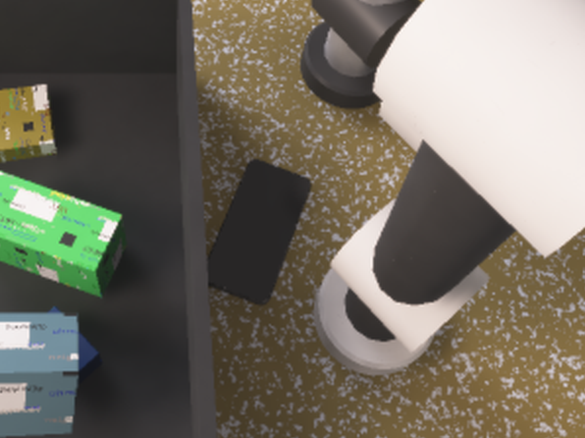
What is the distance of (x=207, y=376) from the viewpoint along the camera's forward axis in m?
0.529

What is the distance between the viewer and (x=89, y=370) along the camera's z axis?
2.185ft

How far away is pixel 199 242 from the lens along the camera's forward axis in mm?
569

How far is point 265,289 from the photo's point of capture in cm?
73.2

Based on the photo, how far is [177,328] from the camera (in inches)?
27.91

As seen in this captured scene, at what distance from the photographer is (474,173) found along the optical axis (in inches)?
11.40
